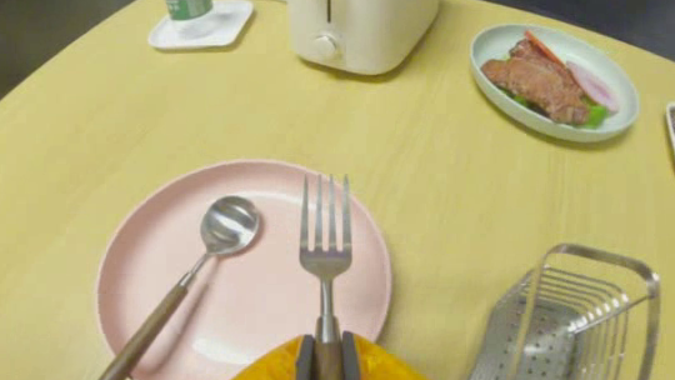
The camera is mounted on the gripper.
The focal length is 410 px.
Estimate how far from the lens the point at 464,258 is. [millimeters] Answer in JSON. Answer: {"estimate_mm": 289}
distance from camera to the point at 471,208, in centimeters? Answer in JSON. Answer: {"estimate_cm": 31.5}
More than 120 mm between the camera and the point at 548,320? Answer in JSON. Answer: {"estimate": true}
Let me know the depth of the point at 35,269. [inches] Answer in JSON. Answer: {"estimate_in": 11.5}
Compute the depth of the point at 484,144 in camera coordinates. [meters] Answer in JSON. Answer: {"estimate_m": 0.357}
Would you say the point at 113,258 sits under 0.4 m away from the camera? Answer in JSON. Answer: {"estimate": true}
